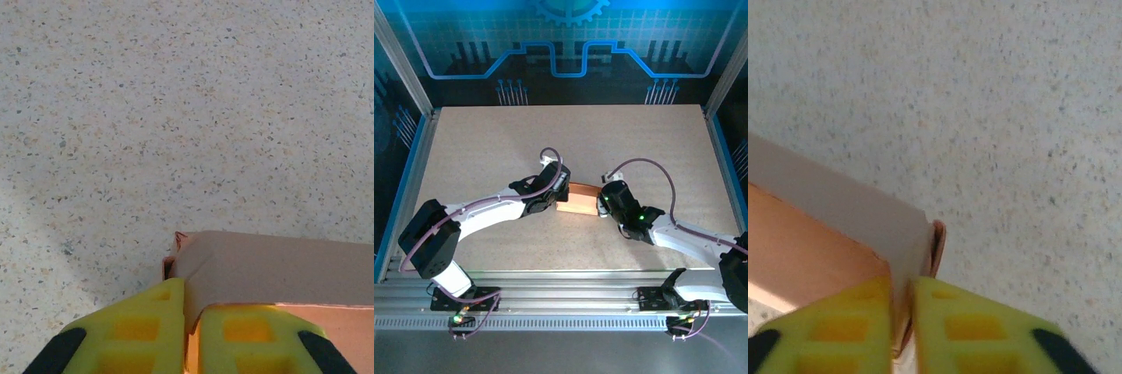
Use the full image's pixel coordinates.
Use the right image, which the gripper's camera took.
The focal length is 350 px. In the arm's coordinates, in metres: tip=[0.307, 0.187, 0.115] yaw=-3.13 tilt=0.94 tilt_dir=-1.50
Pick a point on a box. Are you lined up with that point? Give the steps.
Box: at (748, 207)
Going straight down, the gripper lands at: (921, 319)
Offset right in the image: about -0.044 m
Offset up in the image: about 0.024 m
Image right, in the arm's axes = (cos(yaw), sin(yaw)) = (cos(-3.13), sin(-3.13)) = (-1.000, -0.012)
Image up, in the arm's axes = (-sin(yaw), cos(yaw)) = (0.012, -1.000)
Move = offset right * image right + offset up * image up = -0.044 * (-1.000, -0.012) + 0.024 * (0.012, -1.000) = (0.044, -0.023) m
Target = tip + move = (0.307, 0.187) + (0.044, -0.023) = (0.351, 0.164) m
Distance to move = sqrt(0.044^2 + (-0.023)^2) = 0.050 m
Lined up (within 0.02 m)? 0.050 >= 0.02, so no
